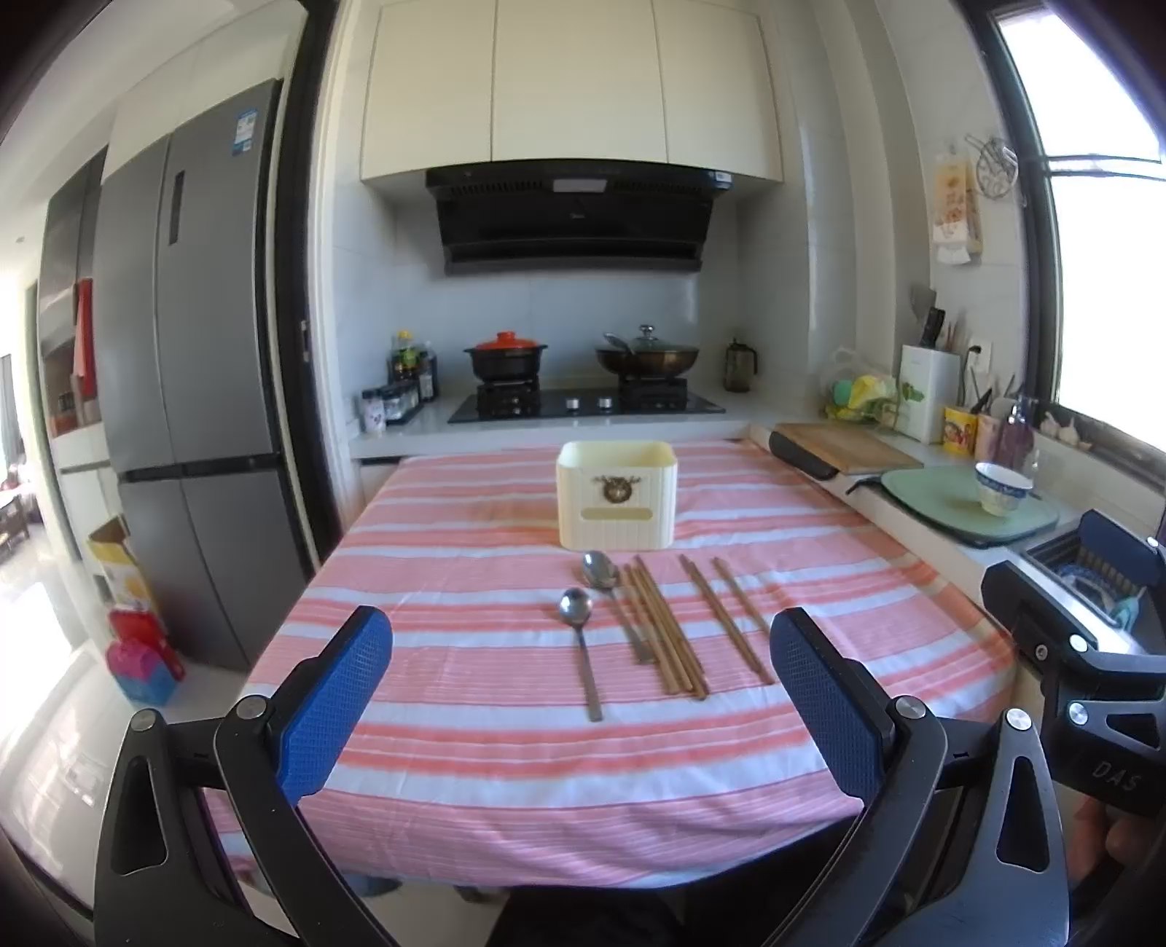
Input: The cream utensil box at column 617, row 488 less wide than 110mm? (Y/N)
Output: N.
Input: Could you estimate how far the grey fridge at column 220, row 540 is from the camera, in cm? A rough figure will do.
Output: 101cm.
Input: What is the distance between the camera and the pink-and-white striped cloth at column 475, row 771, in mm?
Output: 290mm.
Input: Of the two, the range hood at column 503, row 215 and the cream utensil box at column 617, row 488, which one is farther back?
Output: The range hood.
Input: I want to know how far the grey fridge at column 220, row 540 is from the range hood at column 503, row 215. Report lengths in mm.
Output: 1317mm.
